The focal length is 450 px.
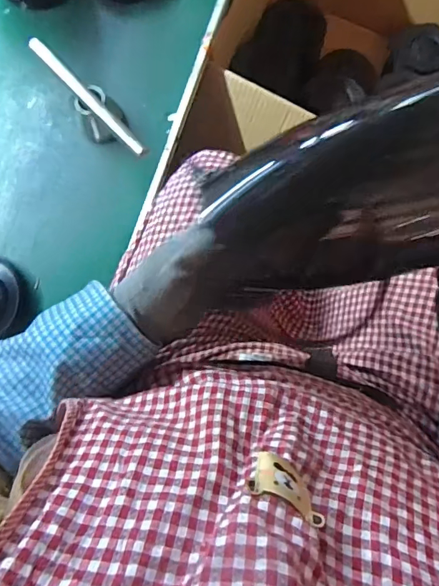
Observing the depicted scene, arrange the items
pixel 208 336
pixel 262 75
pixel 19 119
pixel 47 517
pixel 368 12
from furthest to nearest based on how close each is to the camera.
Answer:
1. pixel 368 12
2. pixel 262 75
3. pixel 19 119
4. pixel 208 336
5. pixel 47 517

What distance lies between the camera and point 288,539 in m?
0.218

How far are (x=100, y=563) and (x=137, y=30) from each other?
65.6 cm

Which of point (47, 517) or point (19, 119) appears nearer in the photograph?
point (47, 517)

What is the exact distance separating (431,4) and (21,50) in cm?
77.1

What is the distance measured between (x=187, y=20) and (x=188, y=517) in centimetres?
64.2

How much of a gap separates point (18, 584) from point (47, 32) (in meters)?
0.680

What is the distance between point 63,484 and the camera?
0.842ft

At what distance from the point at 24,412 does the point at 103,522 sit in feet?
0.427

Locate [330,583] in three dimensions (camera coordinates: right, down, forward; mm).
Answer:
(54, 143, 221)

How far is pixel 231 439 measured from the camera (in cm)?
29.1

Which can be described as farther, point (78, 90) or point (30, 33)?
point (30, 33)

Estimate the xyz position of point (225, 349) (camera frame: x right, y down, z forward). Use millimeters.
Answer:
(6, 61, 482)

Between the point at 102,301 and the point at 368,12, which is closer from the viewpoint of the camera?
the point at 102,301

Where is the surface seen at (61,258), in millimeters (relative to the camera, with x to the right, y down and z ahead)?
(-211, -45, 592)

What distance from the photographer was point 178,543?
9.08 inches

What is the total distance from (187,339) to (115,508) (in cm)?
25.6

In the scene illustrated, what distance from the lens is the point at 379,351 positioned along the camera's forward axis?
518 mm

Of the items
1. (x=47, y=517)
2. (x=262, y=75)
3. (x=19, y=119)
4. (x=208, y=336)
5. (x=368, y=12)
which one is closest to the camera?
(x=47, y=517)

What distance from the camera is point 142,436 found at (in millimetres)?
291

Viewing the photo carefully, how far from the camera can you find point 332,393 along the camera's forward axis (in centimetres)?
38.9

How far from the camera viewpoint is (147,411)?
1.088 ft

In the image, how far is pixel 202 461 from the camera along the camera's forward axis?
10.74 inches
